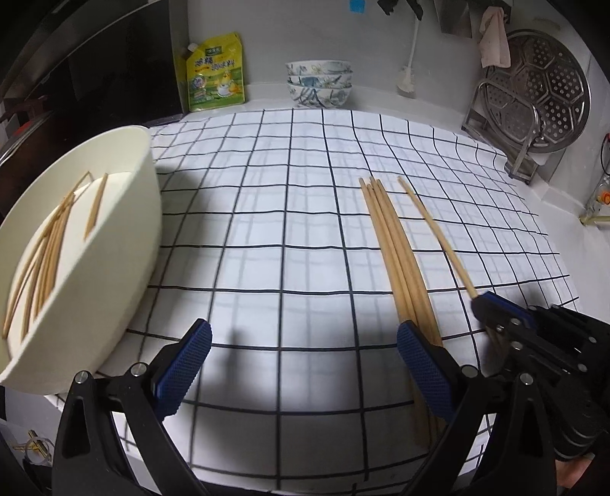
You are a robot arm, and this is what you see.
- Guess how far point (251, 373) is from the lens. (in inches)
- 4.7 in
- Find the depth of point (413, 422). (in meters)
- 0.101 m
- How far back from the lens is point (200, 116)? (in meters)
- 0.373 m
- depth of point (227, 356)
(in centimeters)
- 12.4 cm
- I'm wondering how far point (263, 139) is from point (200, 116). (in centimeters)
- 21.4 cm
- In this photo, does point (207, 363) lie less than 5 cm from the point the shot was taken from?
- no
